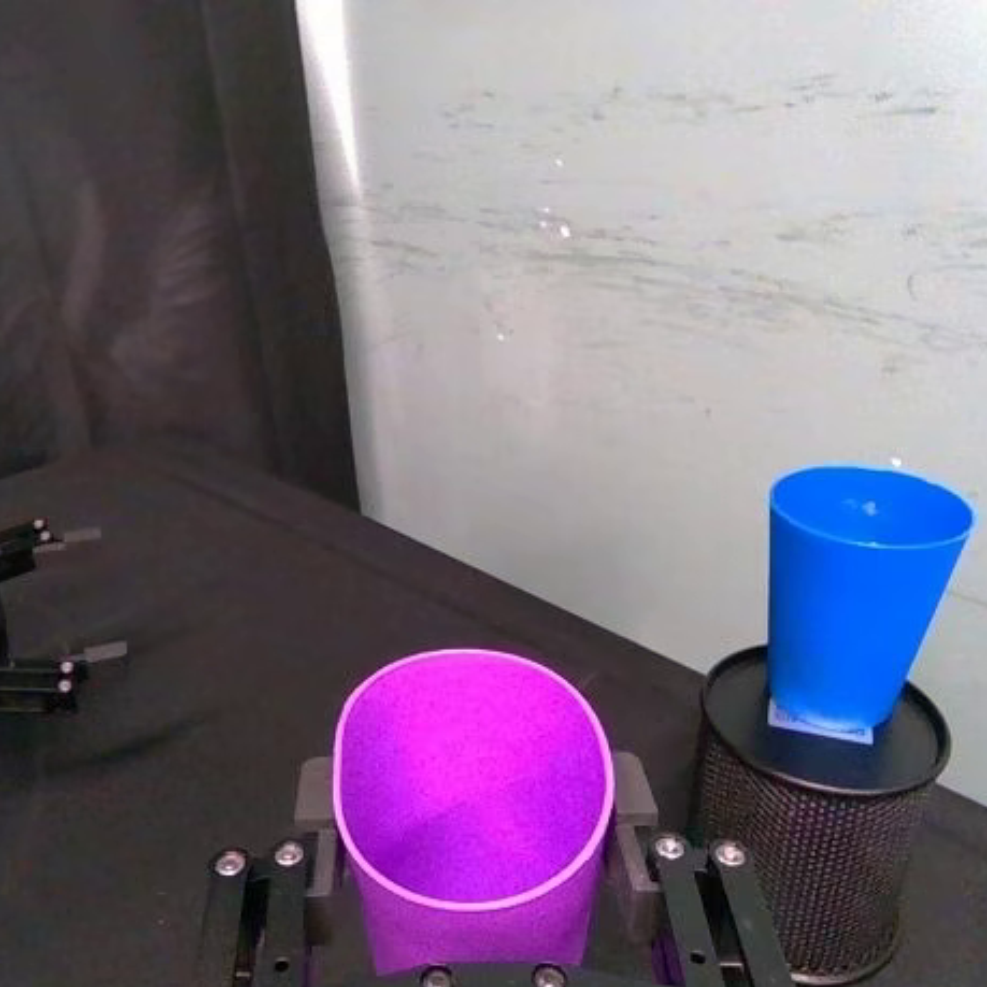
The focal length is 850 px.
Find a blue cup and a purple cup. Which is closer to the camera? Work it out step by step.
Blue cup: at (852, 515), depth ≈ 31.6 cm
Purple cup: at (476, 783), depth ≈ 17.2 cm
Comparison: 17.2 < 31.6
Answer: purple cup
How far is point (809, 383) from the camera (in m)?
0.651
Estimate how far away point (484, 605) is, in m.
0.564
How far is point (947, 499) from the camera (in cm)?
28.9
